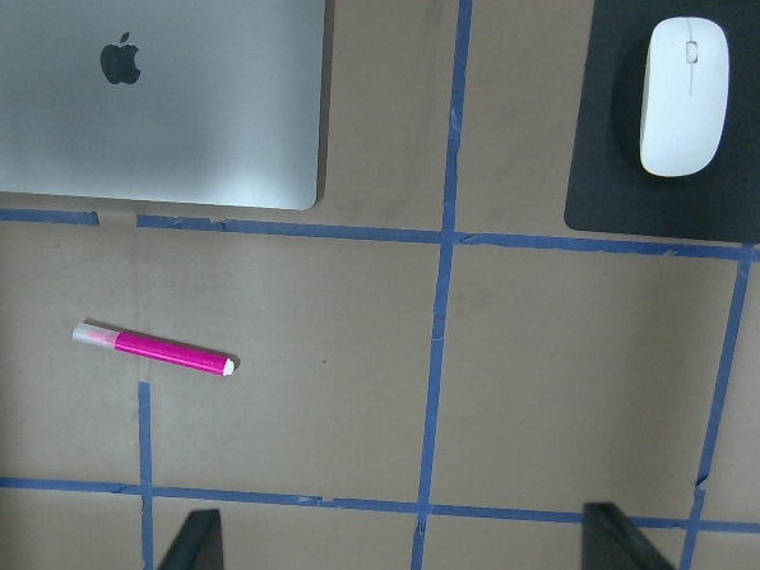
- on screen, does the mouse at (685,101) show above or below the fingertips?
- above
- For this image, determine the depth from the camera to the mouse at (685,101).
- approximately 41.7 centimetres
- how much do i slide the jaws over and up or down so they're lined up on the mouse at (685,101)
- right 21.9 centimetres and up 17.6 centimetres
